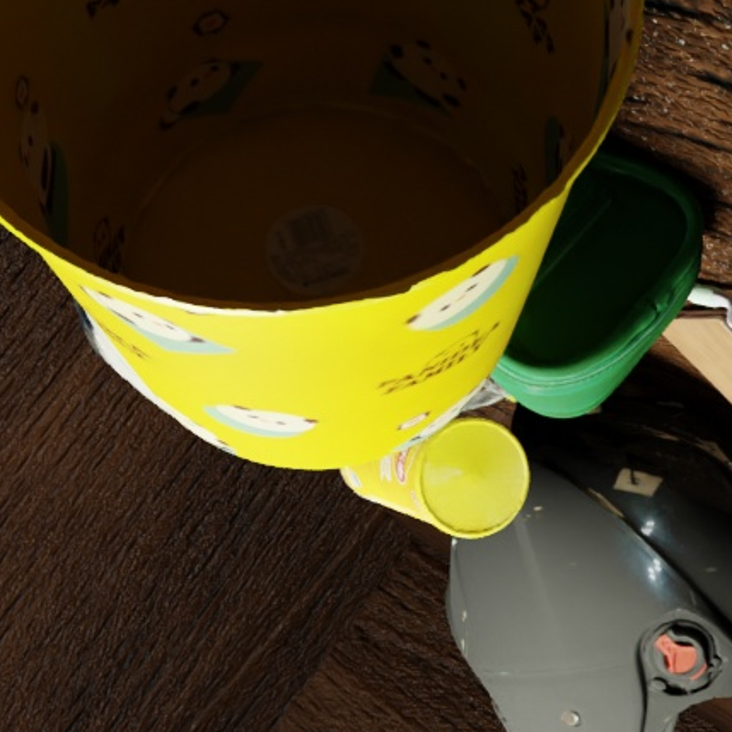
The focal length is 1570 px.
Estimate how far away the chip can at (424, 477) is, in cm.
102.9
